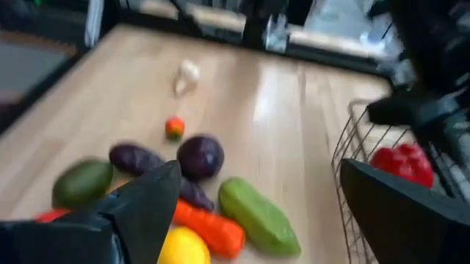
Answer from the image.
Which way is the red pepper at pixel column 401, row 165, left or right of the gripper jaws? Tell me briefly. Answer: Going by the photo, right.
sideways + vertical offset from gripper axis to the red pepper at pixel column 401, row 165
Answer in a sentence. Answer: Move the gripper 24 centimetres right and 11 centimetres down.
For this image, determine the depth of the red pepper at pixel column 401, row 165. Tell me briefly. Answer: Somewhere near 35 centimetres.
